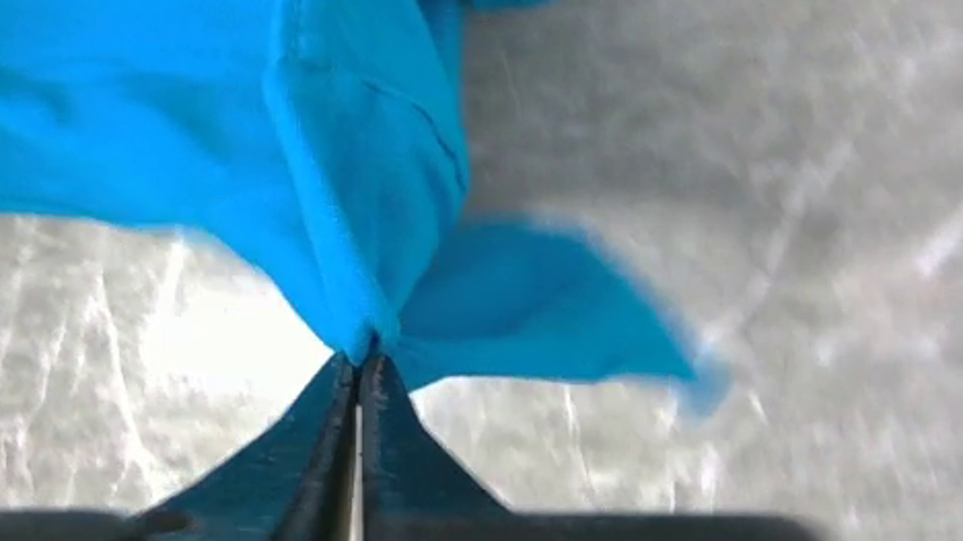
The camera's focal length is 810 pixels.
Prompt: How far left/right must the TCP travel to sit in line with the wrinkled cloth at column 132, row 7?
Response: left 10.8cm

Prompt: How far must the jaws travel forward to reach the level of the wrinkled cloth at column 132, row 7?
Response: 22.9cm

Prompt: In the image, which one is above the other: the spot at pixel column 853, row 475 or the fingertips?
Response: the fingertips

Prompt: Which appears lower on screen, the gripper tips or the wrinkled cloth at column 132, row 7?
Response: the gripper tips

